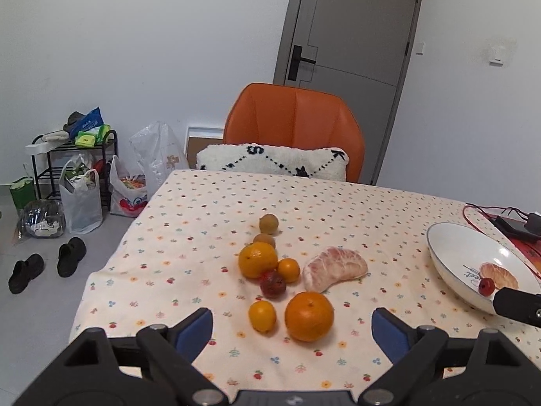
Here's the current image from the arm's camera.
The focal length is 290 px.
Question: hey, in this photo is the peeled pomelo segment at <335, 264> on the left or right side of the small dark red fruit at <487, 286>?
Answer: Left.

Question: Does the width of the peeled pomelo segment at <335, 264> exceed 5 cm?
Answer: No.

Question: With the flowered cloth at <174, 262> as the reference, is the small dark red fruit at <487, 286> to its left or right in the image?
Answer: Right.

Question: In the wrist camera image, does the peeled pomelo segment at <335, 264> need to be moved right or left to be at the white plate at <459, 250>?
Answer: Right.

